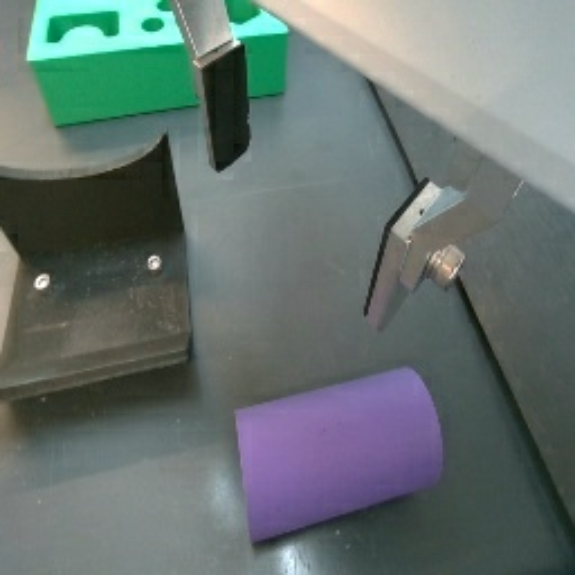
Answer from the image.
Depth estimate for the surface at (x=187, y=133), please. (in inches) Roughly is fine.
Somewhere near 13 inches.
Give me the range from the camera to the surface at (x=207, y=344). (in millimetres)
The depth is 240 millimetres.
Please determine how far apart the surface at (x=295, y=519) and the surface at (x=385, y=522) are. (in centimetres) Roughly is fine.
Estimated: 6 centimetres.
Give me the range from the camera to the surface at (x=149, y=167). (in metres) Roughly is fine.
Maybe 0.23 metres.
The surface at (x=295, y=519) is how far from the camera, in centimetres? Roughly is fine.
Roughly 17 centimetres from the viewpoint.
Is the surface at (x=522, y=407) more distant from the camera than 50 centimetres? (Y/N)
N
